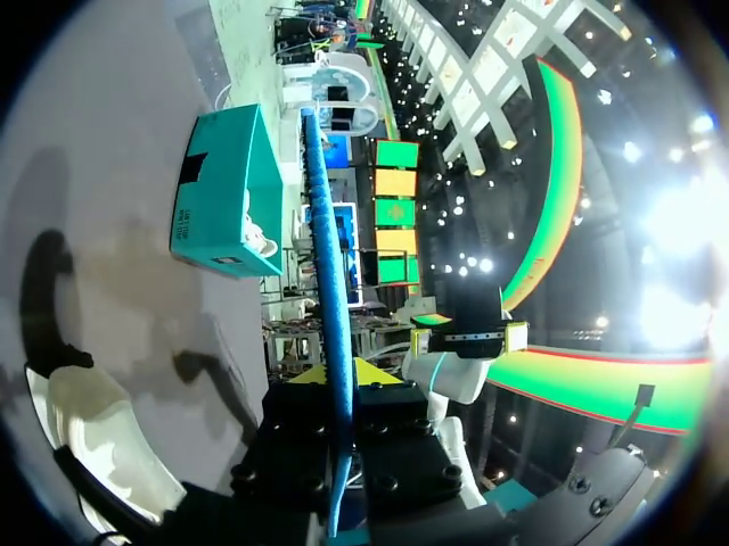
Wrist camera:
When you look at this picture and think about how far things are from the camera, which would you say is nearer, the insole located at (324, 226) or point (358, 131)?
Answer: insole located at (324, 226)
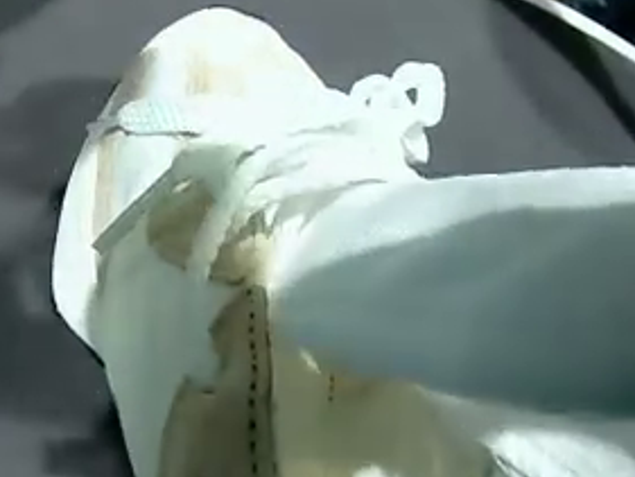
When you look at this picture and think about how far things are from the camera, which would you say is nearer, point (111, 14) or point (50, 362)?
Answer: point (50, 362)
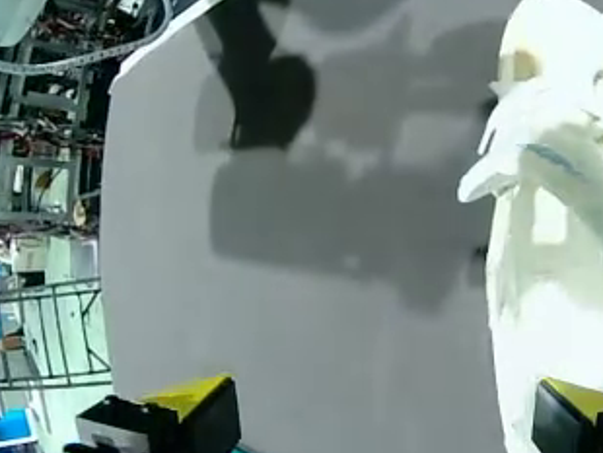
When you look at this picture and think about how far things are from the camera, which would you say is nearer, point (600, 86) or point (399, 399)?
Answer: point (600, 86)
